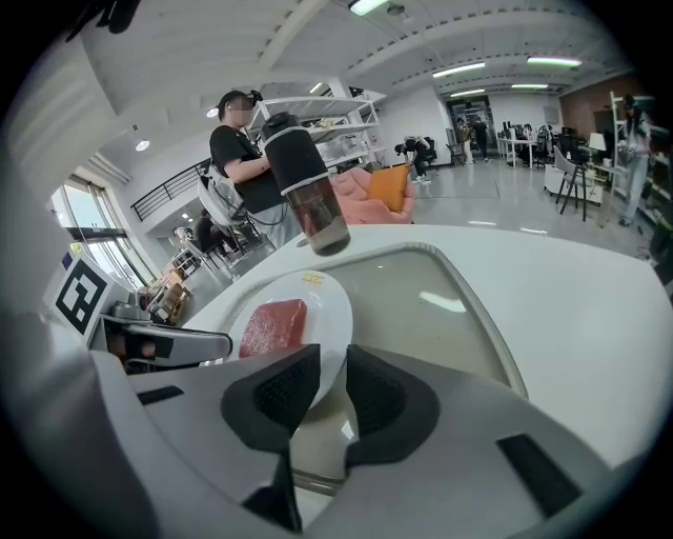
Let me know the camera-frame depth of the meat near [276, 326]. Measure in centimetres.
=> 13.4
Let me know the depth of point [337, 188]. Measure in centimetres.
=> 143.5
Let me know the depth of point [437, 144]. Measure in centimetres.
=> 369.6
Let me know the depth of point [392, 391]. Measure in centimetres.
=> 6.2
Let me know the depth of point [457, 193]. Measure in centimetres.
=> 228.6
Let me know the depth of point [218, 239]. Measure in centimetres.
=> 275.5
